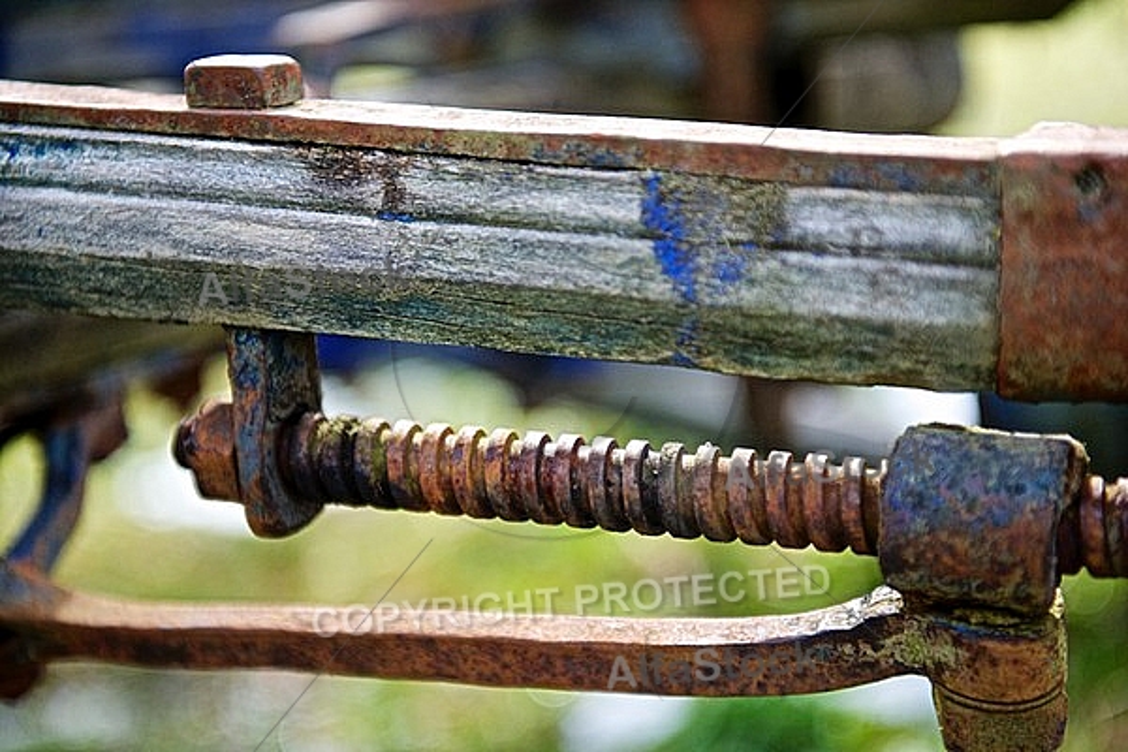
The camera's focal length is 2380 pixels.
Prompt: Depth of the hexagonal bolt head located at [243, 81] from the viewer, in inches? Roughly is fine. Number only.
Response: 28

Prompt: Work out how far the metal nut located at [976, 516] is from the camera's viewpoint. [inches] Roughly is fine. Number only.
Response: 25

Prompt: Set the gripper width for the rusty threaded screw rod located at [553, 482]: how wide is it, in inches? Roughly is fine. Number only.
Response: 1

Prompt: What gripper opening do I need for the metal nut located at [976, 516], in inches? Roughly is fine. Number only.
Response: 2

